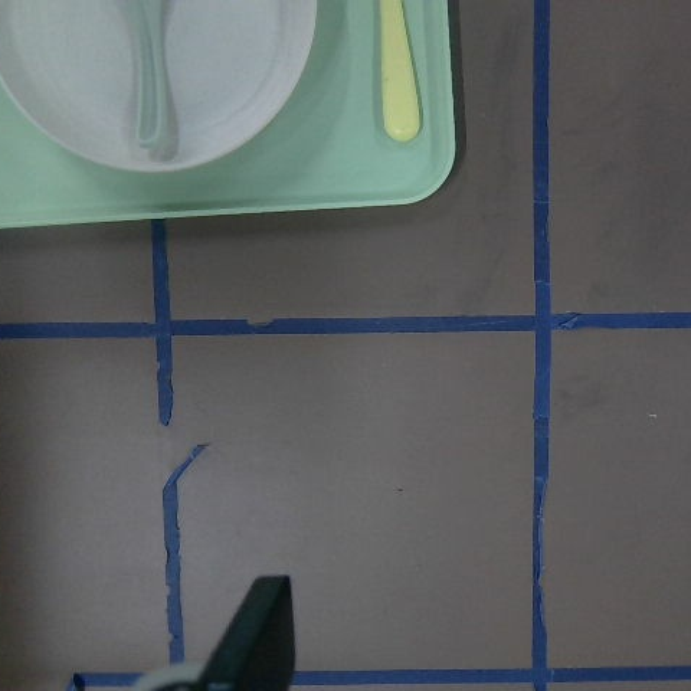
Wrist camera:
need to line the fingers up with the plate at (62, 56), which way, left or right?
Left.

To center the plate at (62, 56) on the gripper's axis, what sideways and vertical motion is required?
Left: 0.247 metres, then up: 0.209 metres.

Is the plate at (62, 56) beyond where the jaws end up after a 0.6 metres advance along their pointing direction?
No.

